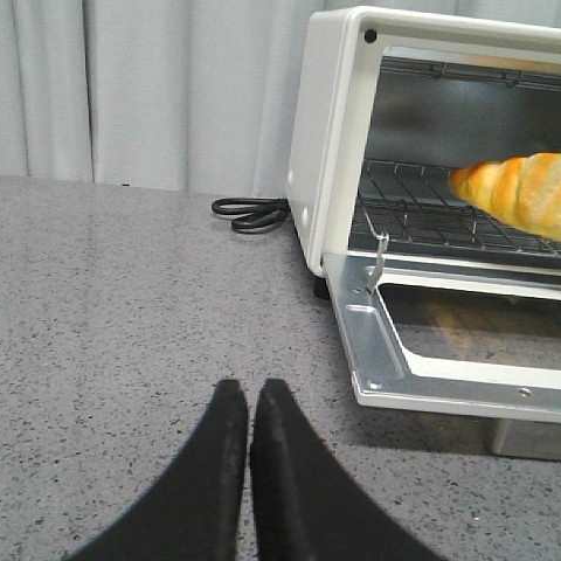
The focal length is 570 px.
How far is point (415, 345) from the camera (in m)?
0.386
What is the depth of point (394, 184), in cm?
61.3
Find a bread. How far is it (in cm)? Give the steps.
Location: (546, 195)
Opposite edges: (533, 233), (553, 153)
Size in pixels = sqrt((553 - 533)^2 + (233 - 153)^2) = 82 px
Actual size: about 5.5 cm
Distance from the camera = focal length * actual size / size in pixels = 570 * 5.5 / 82 = 38.2 cm
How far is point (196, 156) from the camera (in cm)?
68.0
